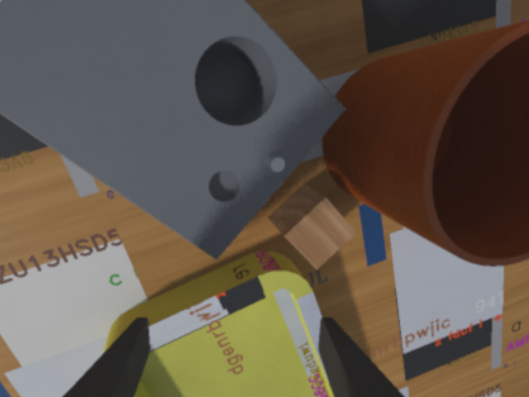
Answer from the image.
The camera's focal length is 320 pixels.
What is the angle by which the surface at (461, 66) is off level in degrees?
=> 90
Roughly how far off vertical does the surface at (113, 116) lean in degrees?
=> 90
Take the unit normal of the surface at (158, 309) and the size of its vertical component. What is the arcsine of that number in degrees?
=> 0
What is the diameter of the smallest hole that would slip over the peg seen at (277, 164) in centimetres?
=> 0.4
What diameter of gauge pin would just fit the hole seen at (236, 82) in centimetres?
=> 2.4
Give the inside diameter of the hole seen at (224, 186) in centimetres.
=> 1.0
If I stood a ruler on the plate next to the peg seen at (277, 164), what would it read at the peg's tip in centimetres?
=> 0.7
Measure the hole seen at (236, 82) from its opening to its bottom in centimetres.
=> 2.5
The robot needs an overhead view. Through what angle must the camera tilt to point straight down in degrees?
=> 23
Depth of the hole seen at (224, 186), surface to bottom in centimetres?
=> 0.4
